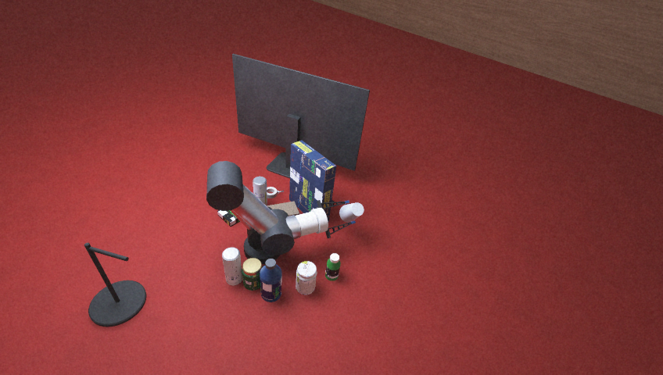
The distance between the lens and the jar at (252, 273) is 40 in.
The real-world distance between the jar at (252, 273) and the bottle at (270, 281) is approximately 3 in.
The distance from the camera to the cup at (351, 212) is 45 in.
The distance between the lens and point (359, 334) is 39 in.
